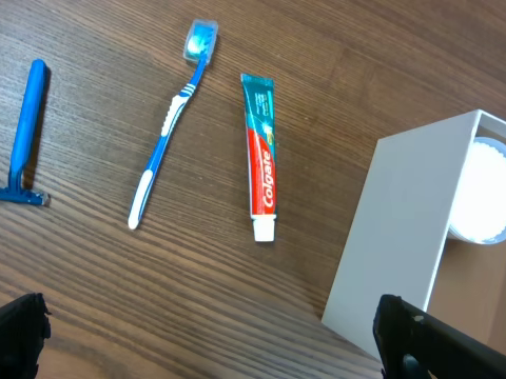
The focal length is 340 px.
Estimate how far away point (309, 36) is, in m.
0.32
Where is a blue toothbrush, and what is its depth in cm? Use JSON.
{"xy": [198, 47], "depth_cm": 28.7}
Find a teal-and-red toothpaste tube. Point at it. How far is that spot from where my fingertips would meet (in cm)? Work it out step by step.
Where the fingertips would meet: at (208, 311), depth ≈ 9.5 cm
Teal-and-red toothpaste tube: at (257, 85), depth ≈ 29.7 cm
Ahead = object depth - fingertip depth = 29.7 - 9.5 = 20.2 cm
Right of the fingertips ≈ 4.0 cm
Down from the fingertips ≈ -12.5 cm
Straight-line distance = sqrt(ahead^2 + right^2 + down^2) = sqrt(20.2^2 + 4.0^2 + (-12.5)^2) = 24.1 cm
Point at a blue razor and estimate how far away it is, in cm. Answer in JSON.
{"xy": [14, 194], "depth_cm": 25.5}
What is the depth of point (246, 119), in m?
0.29
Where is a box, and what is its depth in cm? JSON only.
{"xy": [478, 284], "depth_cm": 34.0}
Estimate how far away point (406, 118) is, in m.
0.34
